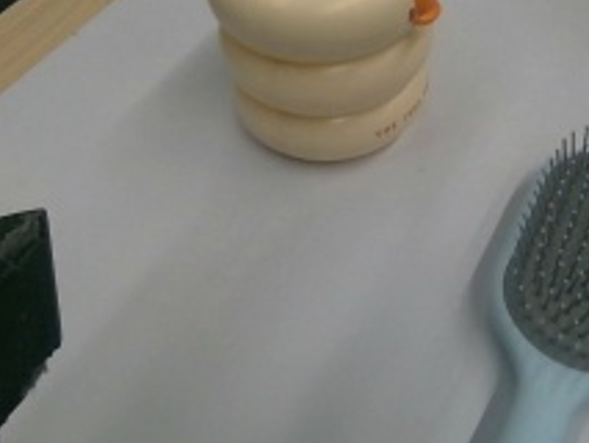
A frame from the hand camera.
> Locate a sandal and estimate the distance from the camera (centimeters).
This photo doesn't show any sandal.
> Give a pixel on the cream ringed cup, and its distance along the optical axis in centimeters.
(327, 15), 23.2 cm
